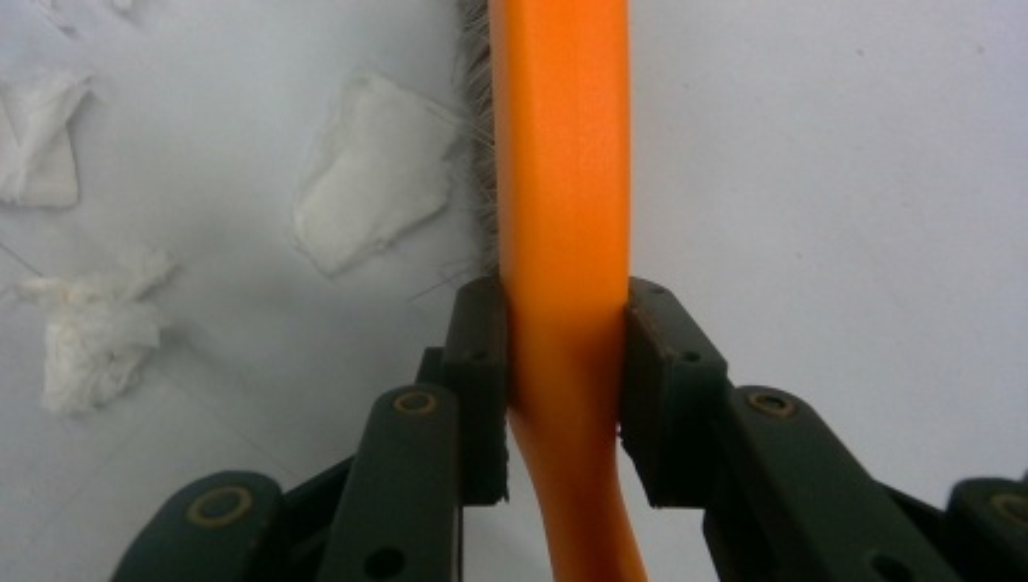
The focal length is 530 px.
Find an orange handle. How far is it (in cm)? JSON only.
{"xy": [558, 37], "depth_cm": 8.3}
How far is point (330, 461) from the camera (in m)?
0.16
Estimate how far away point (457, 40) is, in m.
0.16
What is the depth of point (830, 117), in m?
0.18
